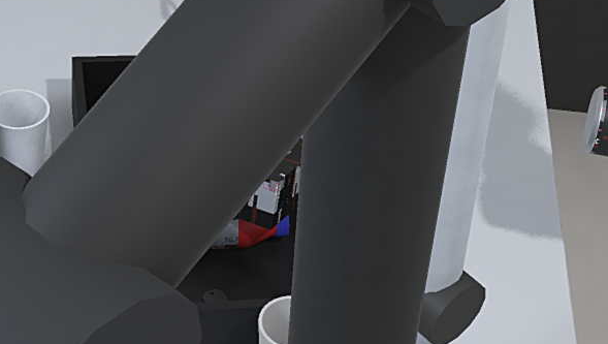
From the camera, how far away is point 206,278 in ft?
5.08

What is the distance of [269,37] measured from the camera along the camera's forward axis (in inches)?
24.73

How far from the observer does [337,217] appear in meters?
0.80

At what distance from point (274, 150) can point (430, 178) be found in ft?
0.55

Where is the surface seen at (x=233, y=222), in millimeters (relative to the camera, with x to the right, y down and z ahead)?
(-74, 53, 1552)

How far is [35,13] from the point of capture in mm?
1861

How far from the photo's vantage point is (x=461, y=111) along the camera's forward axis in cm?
111.1

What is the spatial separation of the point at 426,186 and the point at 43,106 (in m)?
0.89

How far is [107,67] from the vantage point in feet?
5.55

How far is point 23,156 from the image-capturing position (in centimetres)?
159.8

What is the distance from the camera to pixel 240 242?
1561mm

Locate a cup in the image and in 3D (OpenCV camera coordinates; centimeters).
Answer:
(20, 127), at (-30.3, -4.7, 156.6)

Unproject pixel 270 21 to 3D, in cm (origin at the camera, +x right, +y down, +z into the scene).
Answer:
(-1.4, -6.4, 62.9)
